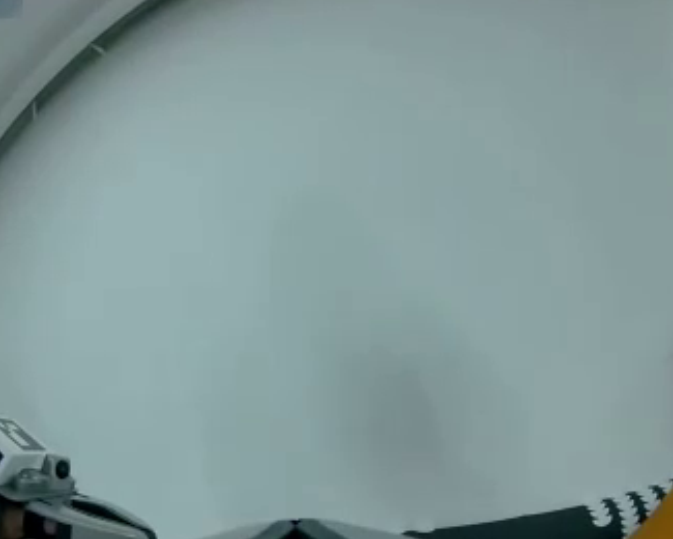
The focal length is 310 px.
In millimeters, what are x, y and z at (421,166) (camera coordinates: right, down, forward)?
(195, -241, 743)

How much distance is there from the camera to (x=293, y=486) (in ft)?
2.044

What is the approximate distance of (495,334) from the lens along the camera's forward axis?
0.614 meters

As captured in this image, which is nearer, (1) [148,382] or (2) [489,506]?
(2) [489,506]

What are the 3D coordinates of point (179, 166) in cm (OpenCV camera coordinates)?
(-48.3, -34.4, 94.7)

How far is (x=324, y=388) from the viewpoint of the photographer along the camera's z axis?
2.193 ft

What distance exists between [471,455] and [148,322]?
3.048 ft

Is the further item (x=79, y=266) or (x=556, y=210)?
(x=79, y=266)

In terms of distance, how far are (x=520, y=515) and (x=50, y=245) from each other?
5.994 ft

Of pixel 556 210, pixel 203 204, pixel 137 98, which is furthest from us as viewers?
pixel 137 98

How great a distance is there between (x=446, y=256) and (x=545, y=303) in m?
0.232

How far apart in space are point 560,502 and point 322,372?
61.7 cm

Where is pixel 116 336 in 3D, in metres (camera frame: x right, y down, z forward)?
(-0.703, 0.182, 0.856)

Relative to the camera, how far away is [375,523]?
21.96 inches

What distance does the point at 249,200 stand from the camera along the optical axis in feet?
2.767

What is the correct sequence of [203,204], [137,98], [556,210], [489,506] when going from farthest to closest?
[137,98] > [203,204] > [556,210] > [489,506]

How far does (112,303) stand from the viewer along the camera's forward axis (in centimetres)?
89.1

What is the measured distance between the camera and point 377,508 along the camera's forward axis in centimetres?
56.7

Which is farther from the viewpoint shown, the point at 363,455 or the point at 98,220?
the point at 98,220

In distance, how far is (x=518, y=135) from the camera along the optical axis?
705mm

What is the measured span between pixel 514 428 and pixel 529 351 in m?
0.162

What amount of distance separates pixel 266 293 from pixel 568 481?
82.2 centimetres

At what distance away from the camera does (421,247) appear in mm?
696
